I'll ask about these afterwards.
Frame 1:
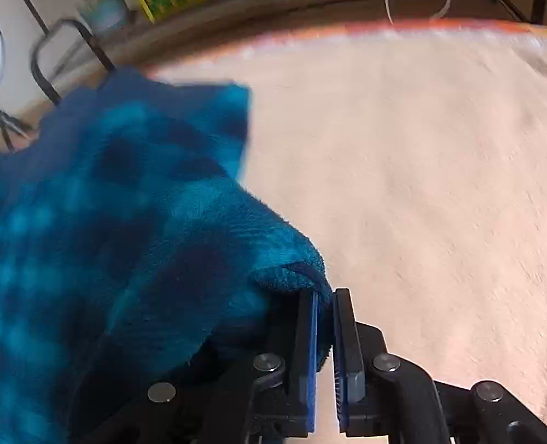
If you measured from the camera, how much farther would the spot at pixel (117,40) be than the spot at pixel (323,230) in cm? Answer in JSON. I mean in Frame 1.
{"estimate_cm": 62.0}

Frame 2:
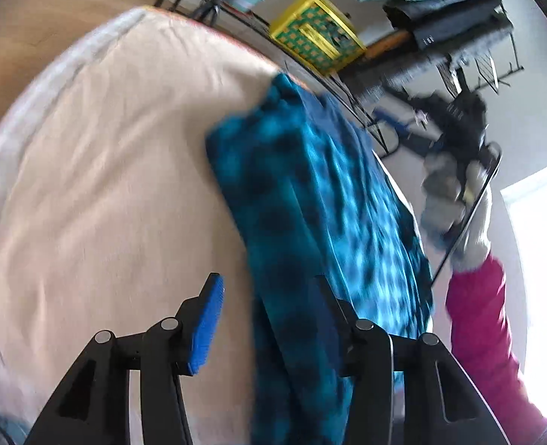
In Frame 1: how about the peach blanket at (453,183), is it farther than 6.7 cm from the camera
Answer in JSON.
{"estimate": true}

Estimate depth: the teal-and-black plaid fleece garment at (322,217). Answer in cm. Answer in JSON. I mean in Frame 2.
{"estimate_cm": 22.2}

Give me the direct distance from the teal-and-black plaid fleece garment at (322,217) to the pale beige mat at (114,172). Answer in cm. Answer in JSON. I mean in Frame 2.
{"estimate_cm": 19.3}

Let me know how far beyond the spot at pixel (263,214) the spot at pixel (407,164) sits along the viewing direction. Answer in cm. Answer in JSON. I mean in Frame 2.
{"estimate_cm": 125.4}

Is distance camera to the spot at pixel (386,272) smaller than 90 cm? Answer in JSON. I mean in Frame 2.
{"estimate": true}

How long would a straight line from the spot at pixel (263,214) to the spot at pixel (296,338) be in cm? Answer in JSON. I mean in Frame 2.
{"estimate_cm": 11.7}

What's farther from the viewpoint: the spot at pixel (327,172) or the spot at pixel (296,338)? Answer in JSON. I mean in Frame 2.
{"estimate": "spot at pixel (327,172)"}

